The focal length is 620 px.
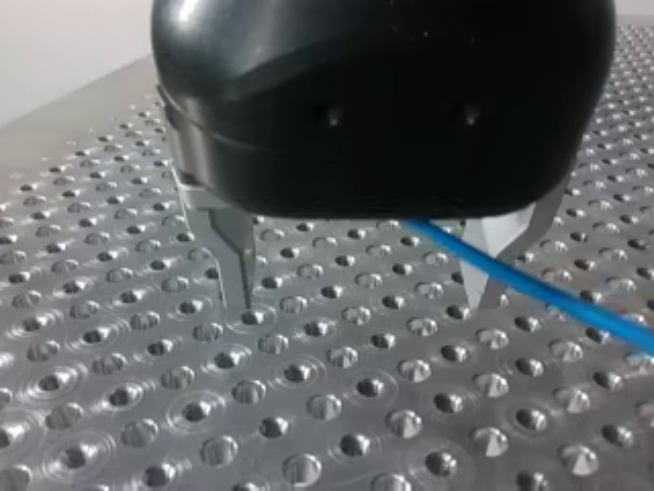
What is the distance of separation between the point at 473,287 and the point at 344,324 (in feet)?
0.128

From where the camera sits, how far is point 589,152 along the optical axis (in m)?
0.310

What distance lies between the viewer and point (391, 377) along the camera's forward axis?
0.541 ft

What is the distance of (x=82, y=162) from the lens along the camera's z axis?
28.5 cm

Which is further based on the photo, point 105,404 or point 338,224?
point 338,224

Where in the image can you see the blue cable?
(581,307)

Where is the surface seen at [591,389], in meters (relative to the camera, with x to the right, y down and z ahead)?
(0.069, 0.038, 0.163)

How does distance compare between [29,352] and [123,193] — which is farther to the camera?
[123,193]

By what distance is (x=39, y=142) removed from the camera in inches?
11.97

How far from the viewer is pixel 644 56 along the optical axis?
47.5 centimetres

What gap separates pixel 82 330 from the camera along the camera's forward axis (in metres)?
0.179

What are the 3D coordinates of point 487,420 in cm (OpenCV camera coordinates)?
(3.9, 4.3, 15.3)

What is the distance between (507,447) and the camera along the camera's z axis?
14.5cm

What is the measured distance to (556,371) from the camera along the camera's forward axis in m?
0.169

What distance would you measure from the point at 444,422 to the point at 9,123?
283mm

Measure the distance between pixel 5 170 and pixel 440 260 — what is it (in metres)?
0.194

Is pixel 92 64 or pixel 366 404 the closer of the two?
pixel 366 404

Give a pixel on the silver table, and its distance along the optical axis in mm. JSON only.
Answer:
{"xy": [80, 389], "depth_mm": 158}

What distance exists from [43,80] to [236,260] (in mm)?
1386
